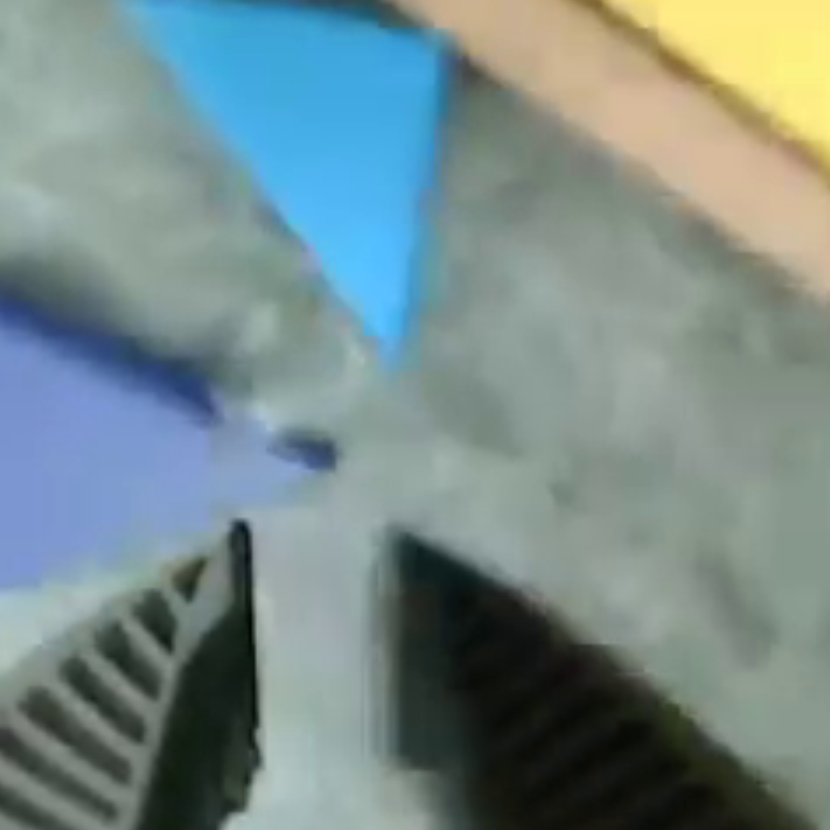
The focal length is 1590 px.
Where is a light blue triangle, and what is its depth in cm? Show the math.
Position in the image: (316, 138)
Edge pixels: (253, 179), (438, 40)
Apparent size = sqrt((438 - 253)^2 + (179 - 40)^2) = 231 px
Real size: about 2.3 cm
Depth = focal length * real size / apparent size = 1590 * 2.3 / 231 = 15.8 cm
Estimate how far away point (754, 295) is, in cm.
17.0
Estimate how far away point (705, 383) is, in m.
0.173
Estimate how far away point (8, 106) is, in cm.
17.1
